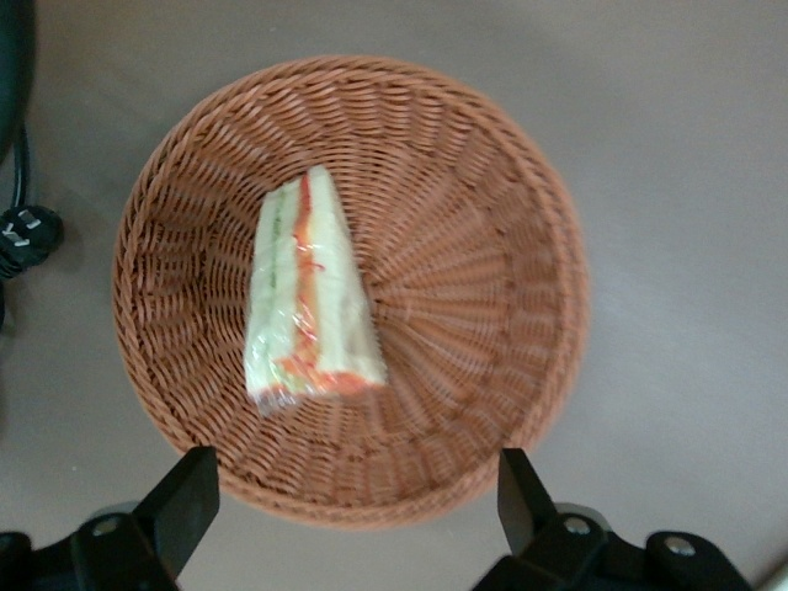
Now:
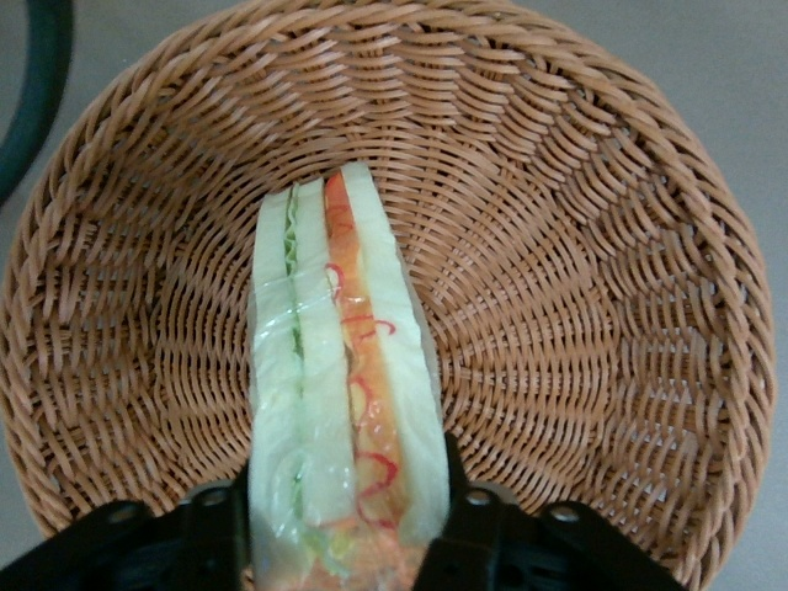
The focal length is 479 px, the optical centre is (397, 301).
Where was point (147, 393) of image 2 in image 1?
[203, 336]
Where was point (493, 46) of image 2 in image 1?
[390, 86]
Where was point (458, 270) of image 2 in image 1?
[395, 226]
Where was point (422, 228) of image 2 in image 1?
[368, 202]
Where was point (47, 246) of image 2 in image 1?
[136, 242]
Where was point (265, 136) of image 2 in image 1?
[260, 155]
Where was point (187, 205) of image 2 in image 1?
[215, 207]
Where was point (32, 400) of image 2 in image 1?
[138, 340]
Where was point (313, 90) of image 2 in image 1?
[287, 123]
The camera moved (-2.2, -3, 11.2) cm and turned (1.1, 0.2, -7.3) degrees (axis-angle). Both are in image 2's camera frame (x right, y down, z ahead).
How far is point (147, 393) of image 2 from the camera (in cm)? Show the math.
In image 1: (203, 336)
Lens distortion: small
Without the rotation = (203, 336) rotated by (-1.1, -0.2, 7.3) degrees = (197, 320)
Parallax in y = 320 - 393 = -73 px
Pixels from centre = 320 - 301 = 19 px
Depth = (focal length · move down - pixels from centre · move ahead) / parallax = (479 · (-3) - 19 · 11.2) / (-73) = (-1437 - 212.8) / (-73) = -1649.8 / (-73) = 22.6 cm
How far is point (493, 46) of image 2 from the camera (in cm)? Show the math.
In image 1: (390, 86)
Lens distortion: small
Without the rotation = (390, 86) rotated by (-1.1, -0.2, 7.3) degrees = (415, 98)
Parallax in x = 415 - 493 = -78 px
Pixels from centre = 415 - 397 = 18 px
Depth = (focal length · move right - pixels from centre · move ahead) / parallax = (479 · (-2.2) - 18 · 11.2) / (-78) = (-1053.8 - 201.6) / (-78) = -1255.4 / (-78) = 16.1 cm
